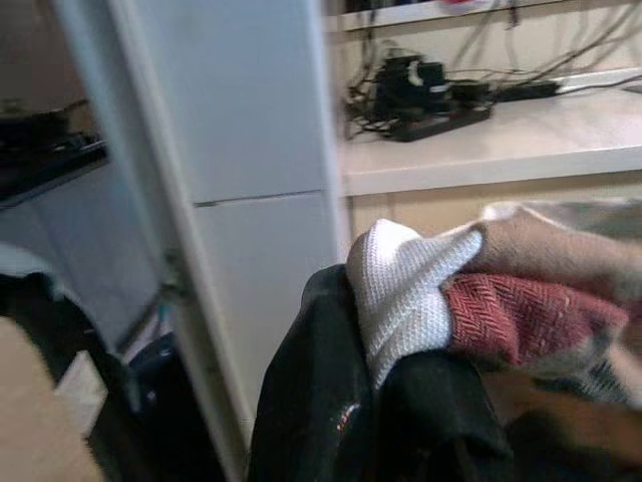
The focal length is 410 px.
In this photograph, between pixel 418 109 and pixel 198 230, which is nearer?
pixel 198 230

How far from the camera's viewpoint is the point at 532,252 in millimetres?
65

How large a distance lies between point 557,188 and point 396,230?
58.3cm

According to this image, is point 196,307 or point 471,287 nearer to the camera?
point 471,287

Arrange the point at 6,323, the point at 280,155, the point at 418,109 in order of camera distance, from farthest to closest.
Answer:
the point at 418,109
the point at 280,155
the point at 6,323

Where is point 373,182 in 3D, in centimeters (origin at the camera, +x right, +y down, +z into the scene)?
(6.7, -9.0, 56.7)

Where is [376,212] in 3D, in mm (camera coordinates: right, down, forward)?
(75, -50, 594)

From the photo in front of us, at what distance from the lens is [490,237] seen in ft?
0.22

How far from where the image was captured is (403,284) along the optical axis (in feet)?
0.21

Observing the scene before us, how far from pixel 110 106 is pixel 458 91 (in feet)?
2.23

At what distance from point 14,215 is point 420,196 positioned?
93.7 centimetres

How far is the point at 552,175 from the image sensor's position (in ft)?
1.79

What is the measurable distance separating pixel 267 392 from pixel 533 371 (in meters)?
0.04

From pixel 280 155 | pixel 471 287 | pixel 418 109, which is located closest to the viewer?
pixel 471 287

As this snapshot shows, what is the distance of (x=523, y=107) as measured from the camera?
0.77 metres

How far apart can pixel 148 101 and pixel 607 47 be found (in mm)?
993

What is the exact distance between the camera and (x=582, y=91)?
808mm

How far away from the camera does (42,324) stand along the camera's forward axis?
0.27m

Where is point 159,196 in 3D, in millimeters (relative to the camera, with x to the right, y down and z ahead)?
(-135, -41, 329)

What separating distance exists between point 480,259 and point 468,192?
54.5cm

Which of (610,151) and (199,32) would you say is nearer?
(199,32)

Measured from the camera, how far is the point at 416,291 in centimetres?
6.2

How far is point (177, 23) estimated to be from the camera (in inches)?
10.89
